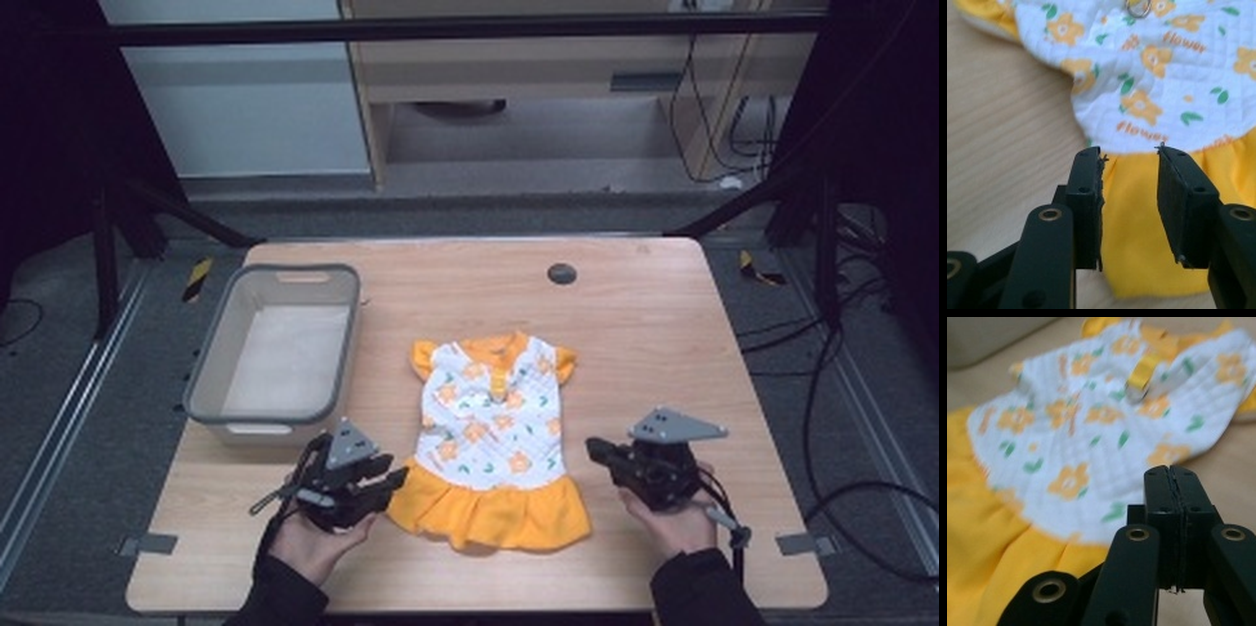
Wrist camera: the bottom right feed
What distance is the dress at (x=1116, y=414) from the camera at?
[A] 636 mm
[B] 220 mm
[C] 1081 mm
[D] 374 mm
B
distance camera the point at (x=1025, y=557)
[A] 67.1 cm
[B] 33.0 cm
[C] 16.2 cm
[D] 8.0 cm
C
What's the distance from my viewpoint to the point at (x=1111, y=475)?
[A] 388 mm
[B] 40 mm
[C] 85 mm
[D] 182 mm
D
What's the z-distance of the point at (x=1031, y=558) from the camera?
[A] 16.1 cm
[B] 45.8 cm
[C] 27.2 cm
A
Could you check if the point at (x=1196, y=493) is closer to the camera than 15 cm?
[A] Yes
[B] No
A
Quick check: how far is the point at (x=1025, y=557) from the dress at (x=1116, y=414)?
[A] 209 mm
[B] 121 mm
B
